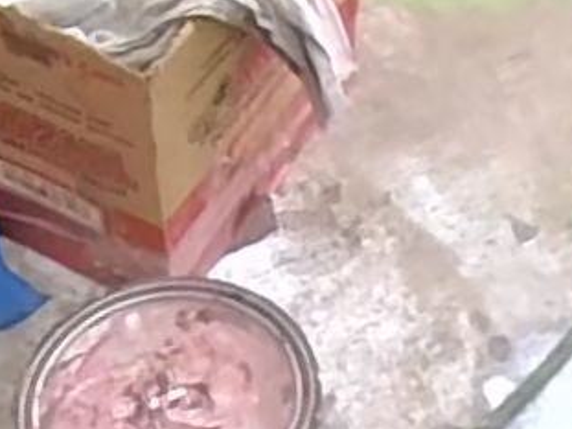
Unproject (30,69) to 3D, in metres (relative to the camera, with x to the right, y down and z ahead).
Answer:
(-0.168, -0.095, 0.754)

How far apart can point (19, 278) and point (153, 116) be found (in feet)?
0.772

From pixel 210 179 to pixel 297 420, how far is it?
29.1 centimetres

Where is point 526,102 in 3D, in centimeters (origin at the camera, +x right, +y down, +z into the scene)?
(21.6, -10.1, 103.7)

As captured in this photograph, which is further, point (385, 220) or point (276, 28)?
point (385, 220)

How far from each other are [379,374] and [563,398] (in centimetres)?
13.5

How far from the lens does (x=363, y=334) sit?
2.886 feet

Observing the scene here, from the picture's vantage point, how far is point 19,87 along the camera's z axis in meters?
0.775

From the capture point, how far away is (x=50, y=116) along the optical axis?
0.779 meters

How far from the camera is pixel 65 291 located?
90.6cm

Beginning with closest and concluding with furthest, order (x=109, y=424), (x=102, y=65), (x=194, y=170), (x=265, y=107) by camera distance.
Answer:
(x=109, y=424)
(x=102, y=65)
(x=194, y=170)
(x=265, y=107)

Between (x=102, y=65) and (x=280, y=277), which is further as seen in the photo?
(x=280, y=277)

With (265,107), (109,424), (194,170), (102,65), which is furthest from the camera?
(265,107)

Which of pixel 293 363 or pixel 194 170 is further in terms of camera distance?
pixel 194 170

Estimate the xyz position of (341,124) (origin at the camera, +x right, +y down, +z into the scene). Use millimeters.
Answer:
(49, -80, 1019)

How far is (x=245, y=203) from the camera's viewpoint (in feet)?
3.031

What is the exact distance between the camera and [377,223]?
95.2cm

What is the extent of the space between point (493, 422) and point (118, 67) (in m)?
0.371

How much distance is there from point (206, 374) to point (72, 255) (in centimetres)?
29.6

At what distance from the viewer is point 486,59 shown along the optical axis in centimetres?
107.2

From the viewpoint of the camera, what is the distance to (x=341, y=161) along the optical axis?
3.266ft

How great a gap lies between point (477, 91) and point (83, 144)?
0.413 meters

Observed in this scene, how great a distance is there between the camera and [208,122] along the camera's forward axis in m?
0.808
